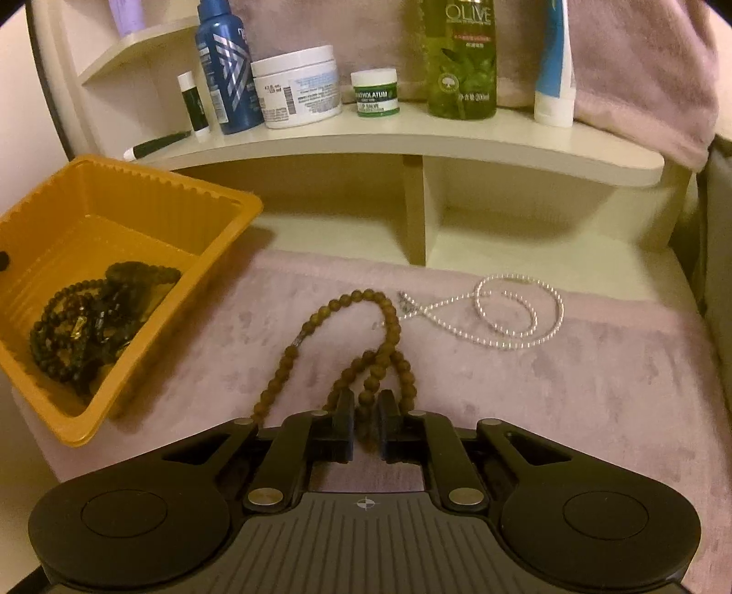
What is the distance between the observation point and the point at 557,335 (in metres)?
0.18

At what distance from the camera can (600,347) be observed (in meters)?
0.17

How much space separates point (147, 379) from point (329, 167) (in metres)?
0.25

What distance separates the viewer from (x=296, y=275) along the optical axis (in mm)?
251

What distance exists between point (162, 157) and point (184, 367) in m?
0.21

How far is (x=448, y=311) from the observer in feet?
0.68

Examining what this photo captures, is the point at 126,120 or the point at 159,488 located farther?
the point at 126,120

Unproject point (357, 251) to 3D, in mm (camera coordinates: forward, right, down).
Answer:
(269, -9, -50)

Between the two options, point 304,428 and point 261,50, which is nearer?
point 304,428

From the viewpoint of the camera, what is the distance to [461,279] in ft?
0.74

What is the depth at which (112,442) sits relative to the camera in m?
0.16

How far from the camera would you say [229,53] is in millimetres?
193

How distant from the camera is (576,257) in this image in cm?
23.6

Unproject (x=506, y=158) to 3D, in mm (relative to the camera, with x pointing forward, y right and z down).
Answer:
(159, 75, -85)

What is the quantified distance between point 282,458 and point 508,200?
28.2 centimetres

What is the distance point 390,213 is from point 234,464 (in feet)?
0.89

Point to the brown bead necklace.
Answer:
(366, 361)

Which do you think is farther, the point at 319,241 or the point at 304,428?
the point at 319,241
